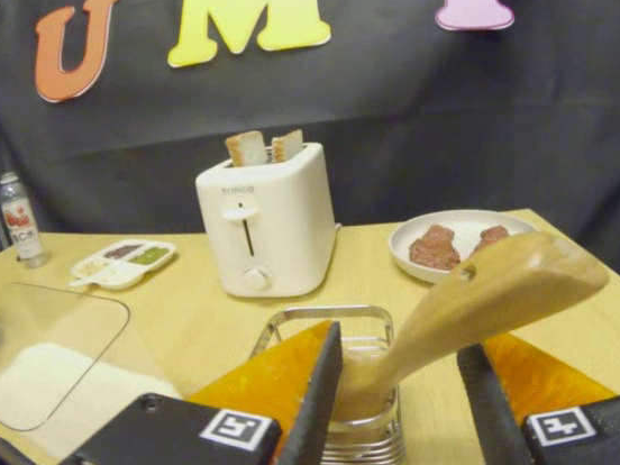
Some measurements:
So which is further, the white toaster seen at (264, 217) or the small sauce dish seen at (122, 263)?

small sauce dish

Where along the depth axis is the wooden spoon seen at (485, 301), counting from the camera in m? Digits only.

0.085

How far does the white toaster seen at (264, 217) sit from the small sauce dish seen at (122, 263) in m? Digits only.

0.325

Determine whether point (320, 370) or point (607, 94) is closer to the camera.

point (320, 370)

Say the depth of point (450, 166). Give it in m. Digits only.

0.658

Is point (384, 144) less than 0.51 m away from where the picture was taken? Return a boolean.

false

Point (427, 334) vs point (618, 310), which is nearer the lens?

point (427, 334)

